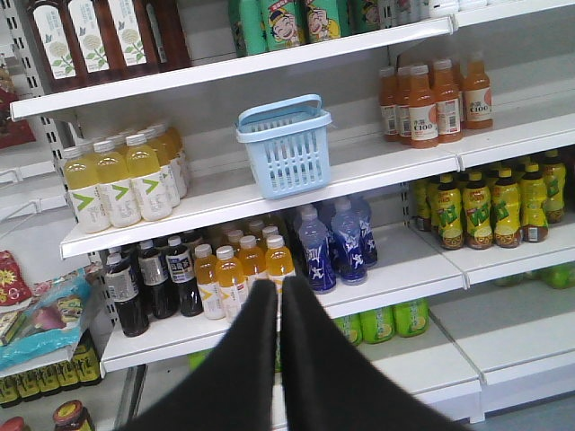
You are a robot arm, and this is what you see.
The estimated depth of the spot at pixel [32, 157] from the camera is 120cm.
The depth of the spot at pixel [349, 202] is 110cm.
The camera depth at the spot at pixel [153, 32] is 105cm.
The spot at pixel [216, 151] sits 128cm from the camera.
From the viewpoint of this photo, the spot at pixel [191, 181] is 124cm away.
